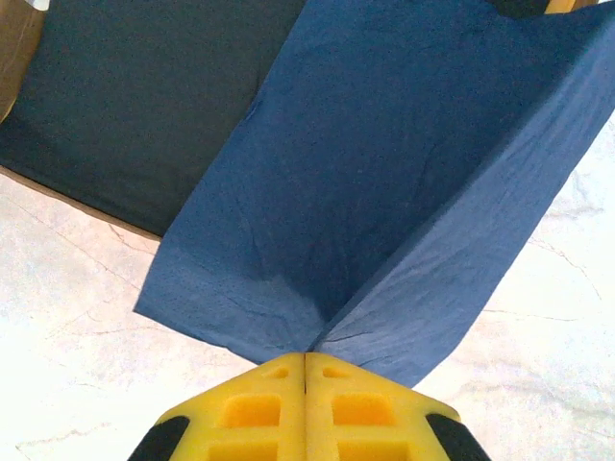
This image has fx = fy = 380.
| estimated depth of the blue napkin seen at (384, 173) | 0.176m |
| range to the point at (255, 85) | 0.168m |
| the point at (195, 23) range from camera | 0.161m |
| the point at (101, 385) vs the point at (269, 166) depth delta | 0.027m |
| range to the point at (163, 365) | 0.203m |
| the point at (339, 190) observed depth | 0.177m |
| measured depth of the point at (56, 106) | 0.158m |
